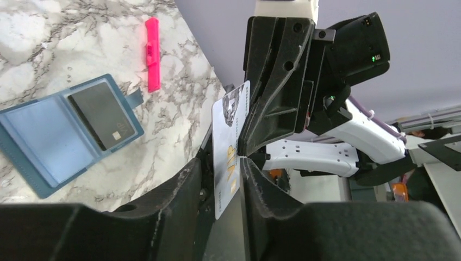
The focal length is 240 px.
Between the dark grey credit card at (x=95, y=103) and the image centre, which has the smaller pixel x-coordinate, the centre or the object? the object
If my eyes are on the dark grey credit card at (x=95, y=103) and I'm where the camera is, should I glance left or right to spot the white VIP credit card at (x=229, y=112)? right
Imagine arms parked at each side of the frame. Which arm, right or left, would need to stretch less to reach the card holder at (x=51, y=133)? left
